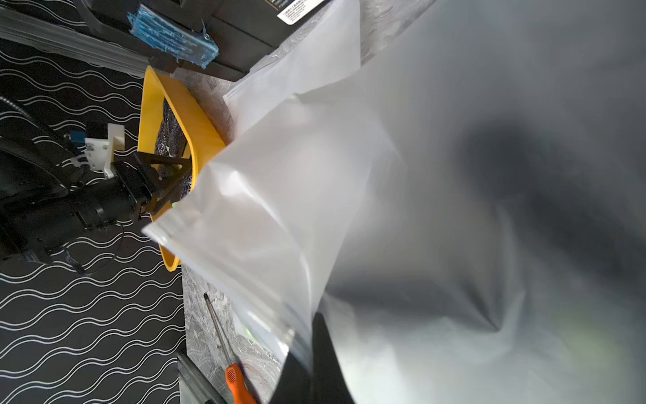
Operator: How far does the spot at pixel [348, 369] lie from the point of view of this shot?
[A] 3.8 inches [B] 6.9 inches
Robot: B
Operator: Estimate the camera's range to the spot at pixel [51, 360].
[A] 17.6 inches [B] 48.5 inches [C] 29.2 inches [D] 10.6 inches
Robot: A
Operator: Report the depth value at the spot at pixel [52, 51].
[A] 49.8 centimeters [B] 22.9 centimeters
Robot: A
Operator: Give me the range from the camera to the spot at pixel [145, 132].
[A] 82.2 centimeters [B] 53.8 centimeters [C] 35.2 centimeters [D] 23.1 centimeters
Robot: B
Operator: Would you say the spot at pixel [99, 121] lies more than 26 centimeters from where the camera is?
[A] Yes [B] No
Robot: A
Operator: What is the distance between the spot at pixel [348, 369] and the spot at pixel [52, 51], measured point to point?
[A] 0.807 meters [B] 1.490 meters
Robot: A
